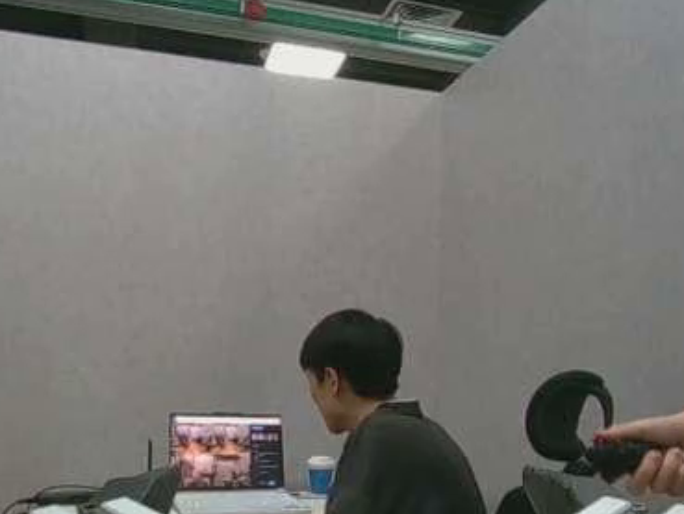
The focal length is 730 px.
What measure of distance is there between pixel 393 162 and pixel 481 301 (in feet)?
2.094

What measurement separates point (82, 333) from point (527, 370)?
135.5cm

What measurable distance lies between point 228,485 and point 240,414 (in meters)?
0.216

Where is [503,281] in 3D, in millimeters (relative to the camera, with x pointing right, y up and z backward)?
(485, -75, -2208)

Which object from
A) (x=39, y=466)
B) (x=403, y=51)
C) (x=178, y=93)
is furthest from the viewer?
(x=403, y=51)

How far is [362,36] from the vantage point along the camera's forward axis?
14.802 ft

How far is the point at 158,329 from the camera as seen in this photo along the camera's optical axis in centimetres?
231.4

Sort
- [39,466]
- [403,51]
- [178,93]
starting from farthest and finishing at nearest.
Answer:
[403,51] → [178,93] → [39,466]

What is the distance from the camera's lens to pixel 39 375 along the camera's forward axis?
2.185m

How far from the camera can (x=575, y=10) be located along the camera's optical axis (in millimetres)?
1972

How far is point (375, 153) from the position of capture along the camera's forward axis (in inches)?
104.02

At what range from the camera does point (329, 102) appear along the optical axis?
261.9cm

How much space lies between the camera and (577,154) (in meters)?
1.911

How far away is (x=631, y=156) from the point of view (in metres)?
1.703

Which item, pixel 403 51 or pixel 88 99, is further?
pixel 403 51

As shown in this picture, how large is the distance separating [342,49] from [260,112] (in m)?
2.137

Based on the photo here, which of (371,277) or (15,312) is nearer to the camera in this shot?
(15,312)

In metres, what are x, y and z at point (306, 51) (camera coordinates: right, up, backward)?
(-0.229, 1.306, -4.727)

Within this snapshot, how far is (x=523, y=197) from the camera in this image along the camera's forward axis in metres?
2.144

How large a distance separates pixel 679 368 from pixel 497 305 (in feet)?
2.530

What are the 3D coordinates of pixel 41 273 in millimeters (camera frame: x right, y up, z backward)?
(-940, -53, -2236)

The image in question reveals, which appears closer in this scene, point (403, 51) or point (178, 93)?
point (178, 93)

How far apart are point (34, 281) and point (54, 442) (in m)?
0.505
